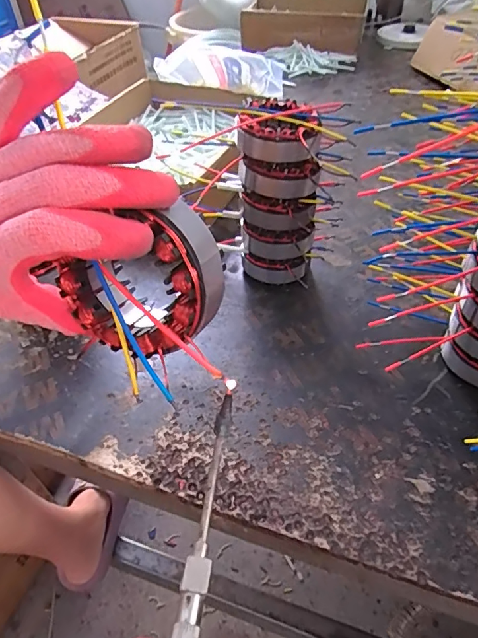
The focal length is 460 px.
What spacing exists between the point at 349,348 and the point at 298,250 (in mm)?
125

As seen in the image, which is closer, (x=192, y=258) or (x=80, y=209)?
(x=80, y=209)

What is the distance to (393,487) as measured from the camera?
38.9 cm

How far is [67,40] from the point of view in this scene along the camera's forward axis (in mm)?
1613

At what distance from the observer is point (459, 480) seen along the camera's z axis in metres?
0.391

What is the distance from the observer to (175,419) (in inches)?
17.51

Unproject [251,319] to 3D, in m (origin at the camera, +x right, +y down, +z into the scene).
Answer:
(0.014, 0.001, 0.534)

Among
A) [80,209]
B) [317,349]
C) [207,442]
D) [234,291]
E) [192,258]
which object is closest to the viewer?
[80,209]

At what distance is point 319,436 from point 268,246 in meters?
0.226

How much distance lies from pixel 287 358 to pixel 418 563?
0.727 feet

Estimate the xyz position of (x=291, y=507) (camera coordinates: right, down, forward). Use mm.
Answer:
(44, 158, 380)

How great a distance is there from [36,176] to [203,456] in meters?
0.293

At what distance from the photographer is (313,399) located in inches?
17.88

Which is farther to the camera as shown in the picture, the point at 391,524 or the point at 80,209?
the point at 391,524

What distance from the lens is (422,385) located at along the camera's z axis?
1.515 ft

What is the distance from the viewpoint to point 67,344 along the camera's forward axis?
1.684ft

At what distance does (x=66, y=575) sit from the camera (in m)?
0.674

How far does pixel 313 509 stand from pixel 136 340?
0.230 metres

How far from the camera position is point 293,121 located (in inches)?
17.57

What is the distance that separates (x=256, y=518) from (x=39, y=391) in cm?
25.4

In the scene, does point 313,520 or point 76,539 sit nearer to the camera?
point 313,520

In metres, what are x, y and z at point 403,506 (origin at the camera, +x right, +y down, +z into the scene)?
(0.137, 0.157, 0.377)

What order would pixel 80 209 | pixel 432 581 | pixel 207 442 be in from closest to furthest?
pixel 80 209 → pixel 432 581 → pixel 207 442
